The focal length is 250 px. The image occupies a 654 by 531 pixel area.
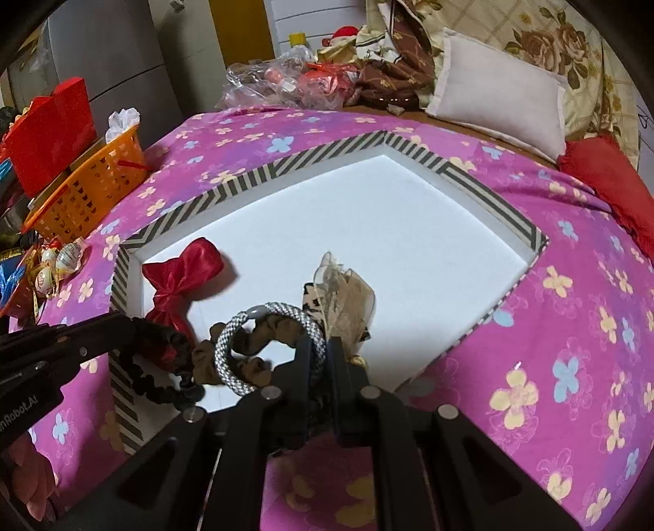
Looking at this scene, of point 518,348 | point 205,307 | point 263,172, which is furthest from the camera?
point 263,172

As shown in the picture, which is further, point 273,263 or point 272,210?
point 272,210

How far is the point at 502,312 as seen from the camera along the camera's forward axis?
0.146m

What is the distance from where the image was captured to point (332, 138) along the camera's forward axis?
1.103ft

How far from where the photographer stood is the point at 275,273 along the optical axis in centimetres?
19.1

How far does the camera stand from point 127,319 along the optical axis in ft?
0.391

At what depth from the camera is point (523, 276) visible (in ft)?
0.471

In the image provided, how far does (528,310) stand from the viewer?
0.463 ft

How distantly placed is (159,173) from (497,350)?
1.862 ft

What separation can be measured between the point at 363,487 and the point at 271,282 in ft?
0.498

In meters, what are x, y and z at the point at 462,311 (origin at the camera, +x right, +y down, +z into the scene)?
(0.102, 0.023, 0.152)

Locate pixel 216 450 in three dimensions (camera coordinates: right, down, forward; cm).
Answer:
(-3.1, 5.4, 6.0)

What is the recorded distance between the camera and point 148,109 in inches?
31.09

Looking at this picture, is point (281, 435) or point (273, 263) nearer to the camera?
point (281, 435)

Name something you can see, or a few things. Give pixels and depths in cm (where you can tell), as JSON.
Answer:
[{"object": "red satin bow", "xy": [180, 282], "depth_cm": 17.3}, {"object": "silver-white braided bracelet", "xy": [262, 347]}, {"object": "pink flowered bedspread", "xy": [552, 327]}]

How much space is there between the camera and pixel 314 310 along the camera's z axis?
0.142 m

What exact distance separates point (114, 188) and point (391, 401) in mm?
539
